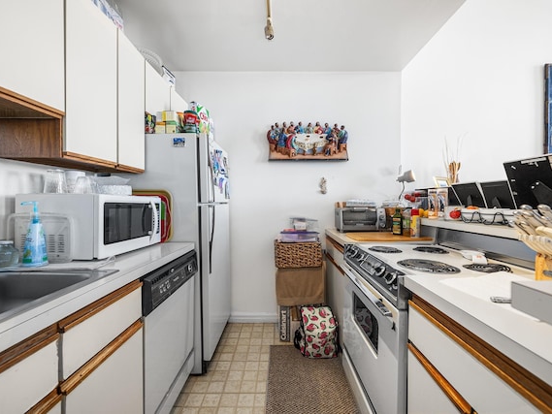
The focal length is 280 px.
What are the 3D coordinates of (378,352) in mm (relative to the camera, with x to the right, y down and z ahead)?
(497, 701, 1348)

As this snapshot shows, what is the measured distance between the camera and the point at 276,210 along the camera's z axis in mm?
2936

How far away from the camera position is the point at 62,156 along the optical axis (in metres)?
1.30

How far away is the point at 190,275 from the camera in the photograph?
72.2 inches

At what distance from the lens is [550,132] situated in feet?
6.59

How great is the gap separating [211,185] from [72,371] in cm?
139

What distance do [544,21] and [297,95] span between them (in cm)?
197

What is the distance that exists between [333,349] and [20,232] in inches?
83.4

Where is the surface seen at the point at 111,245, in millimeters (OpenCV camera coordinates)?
(-808, 190, 1413)

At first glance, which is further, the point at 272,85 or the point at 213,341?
the point at 272,85

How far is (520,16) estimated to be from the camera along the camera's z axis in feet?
6.55

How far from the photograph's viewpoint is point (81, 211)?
1358 millimetres

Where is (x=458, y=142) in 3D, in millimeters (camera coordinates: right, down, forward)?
(1561, -556, 2367)

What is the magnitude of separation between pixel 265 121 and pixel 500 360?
8.72 ft

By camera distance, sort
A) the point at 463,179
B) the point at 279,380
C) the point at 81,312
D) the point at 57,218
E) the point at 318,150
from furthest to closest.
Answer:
the point at 318,150, the point at 463,179, the point at 279,380, the point at 57,218, the point at 81,312

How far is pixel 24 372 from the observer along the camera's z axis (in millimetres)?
724

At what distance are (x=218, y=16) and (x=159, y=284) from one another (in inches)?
75.3

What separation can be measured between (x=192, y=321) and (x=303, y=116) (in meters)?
2.16

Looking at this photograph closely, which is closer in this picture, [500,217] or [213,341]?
[500,217]

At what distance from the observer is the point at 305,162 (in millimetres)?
2927

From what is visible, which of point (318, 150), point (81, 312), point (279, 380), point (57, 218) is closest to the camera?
point (81, 312)

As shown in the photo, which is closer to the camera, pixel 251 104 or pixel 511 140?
pixel 511 140

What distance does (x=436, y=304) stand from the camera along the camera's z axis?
0.93m
